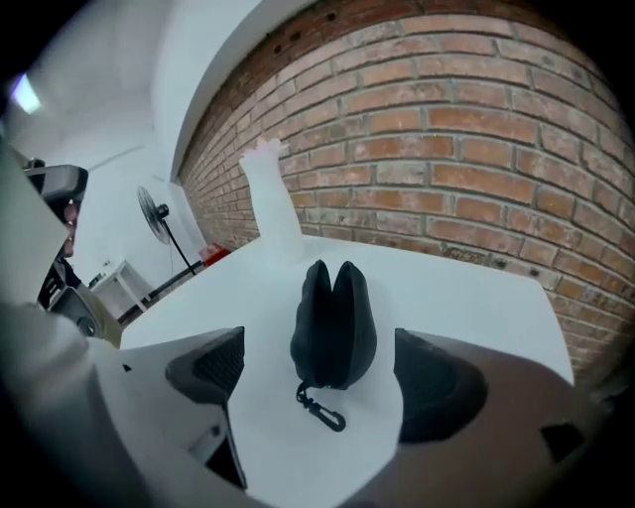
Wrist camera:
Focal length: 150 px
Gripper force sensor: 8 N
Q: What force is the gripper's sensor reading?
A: The gripper's force sensor reads 8 N.
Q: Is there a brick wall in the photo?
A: Yes, there is.
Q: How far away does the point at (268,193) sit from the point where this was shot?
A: about 0.272m
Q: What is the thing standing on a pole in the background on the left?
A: It is a black pedestal fan.
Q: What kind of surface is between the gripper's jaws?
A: It is a plain white tabletop.
